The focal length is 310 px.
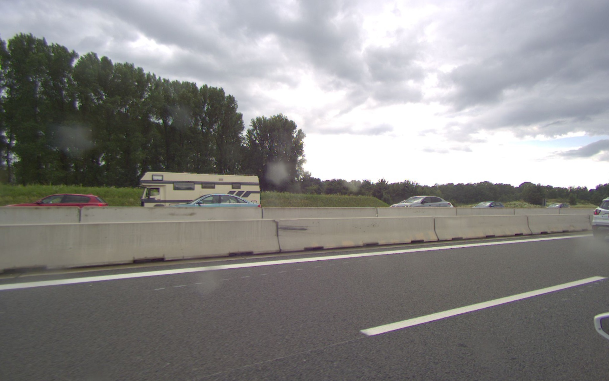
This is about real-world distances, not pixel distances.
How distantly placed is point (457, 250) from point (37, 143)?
93.5 meters

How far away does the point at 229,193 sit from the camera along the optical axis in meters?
25.4

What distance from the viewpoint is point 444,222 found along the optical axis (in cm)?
1140

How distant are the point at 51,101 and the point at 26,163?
15.5 meters

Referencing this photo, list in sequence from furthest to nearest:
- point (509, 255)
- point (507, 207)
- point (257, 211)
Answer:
1. point (507, 207)
2. point (257, 211)
3. point (509, 255)

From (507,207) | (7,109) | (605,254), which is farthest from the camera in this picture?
(7,109)

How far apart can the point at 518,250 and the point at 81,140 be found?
313 ft

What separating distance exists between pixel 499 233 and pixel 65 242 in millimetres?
14285

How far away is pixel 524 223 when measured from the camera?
45.6 feet

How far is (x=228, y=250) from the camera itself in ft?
24.2

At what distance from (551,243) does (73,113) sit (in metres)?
96.7

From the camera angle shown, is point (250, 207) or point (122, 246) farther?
point (250, 207)

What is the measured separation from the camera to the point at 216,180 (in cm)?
2496

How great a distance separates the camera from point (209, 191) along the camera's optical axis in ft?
80.7

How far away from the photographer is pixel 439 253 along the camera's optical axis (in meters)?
8.12

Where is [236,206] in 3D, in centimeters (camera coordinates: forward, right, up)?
(1220, -274, -50)

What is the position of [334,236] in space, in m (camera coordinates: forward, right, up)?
(9.01, 0.79, -1.20)

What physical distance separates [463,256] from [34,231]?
30.3 ft

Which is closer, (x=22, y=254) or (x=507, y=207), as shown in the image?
(x=22, y=254)

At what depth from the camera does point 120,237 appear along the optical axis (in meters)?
6.48

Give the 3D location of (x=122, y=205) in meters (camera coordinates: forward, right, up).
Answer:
(10.35, -6.10, -0.41)

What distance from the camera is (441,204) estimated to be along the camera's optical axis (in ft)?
69.4

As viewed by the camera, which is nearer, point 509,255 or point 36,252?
point 36,252
